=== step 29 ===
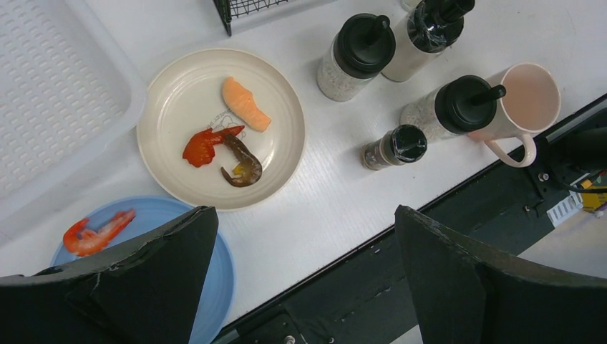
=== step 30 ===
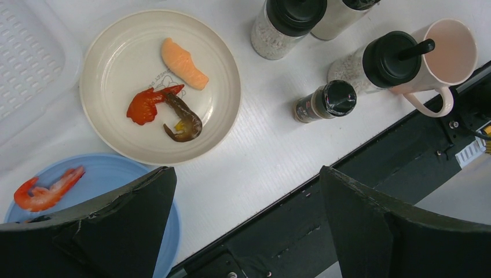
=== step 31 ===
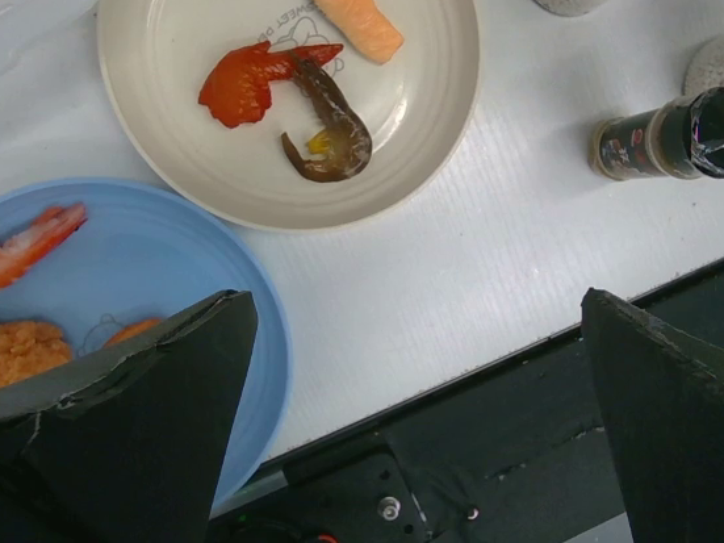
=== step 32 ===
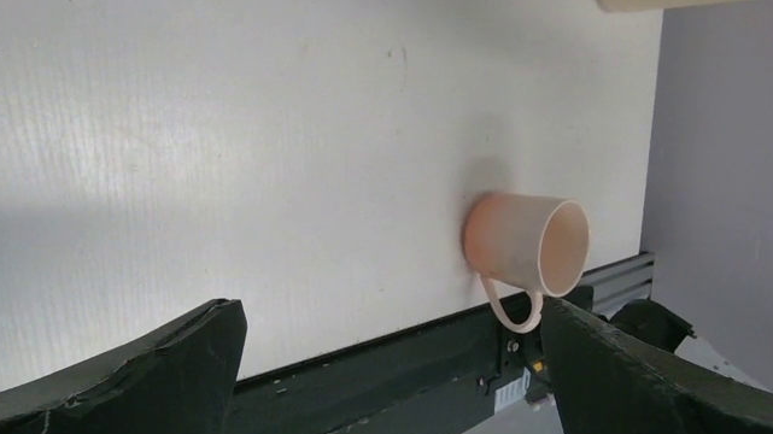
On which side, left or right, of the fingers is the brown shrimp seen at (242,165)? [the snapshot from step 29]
The brown shrimp seen at (242,165) is positioned to the gripper's left.
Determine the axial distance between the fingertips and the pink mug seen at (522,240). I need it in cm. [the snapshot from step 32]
The remaining forward travel before the fingers are even with the pink mug seen at (522,240) is 21.2 cm.
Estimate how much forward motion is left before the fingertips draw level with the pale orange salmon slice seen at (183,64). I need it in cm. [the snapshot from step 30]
Only counting the approach direction, the pale orange salmon slice seen at (183,64) is forward of the fingertip plane by 20.7 cm.
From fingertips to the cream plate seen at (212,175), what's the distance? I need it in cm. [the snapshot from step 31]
Straight-line range from the fingertips to the cream plate seen at (212,175): 20.5 cm.
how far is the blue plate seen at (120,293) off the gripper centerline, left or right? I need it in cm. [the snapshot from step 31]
The left-right offset of the blue plate seen at (120,293) with respect to the end effector is 16.7 cm to the left.
